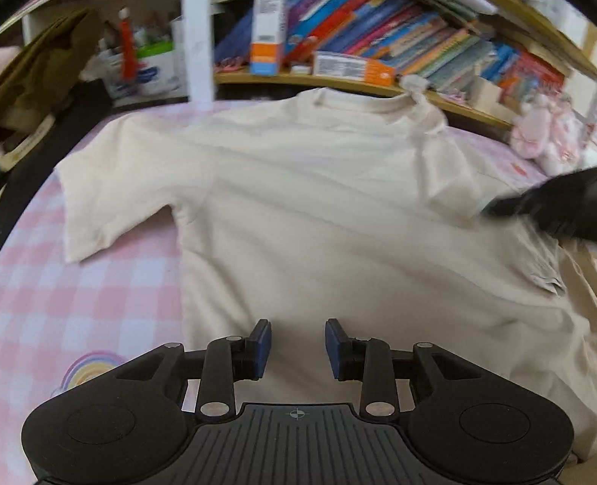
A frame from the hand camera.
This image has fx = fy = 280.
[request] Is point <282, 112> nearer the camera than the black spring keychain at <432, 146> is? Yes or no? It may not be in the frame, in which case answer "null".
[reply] null
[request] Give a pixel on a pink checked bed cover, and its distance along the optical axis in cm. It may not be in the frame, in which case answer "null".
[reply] <71, 285>, 17.1 centimeters
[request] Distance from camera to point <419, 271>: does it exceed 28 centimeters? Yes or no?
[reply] no
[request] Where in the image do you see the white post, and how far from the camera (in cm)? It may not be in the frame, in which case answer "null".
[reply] <200, 47>, 33.6 centimeters
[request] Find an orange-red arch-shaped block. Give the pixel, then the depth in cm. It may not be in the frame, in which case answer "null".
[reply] null
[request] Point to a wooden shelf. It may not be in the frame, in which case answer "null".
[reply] <336, 83>
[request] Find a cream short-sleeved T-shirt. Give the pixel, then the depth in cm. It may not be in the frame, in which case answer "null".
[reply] <305, 195>, 24.4 centimeters
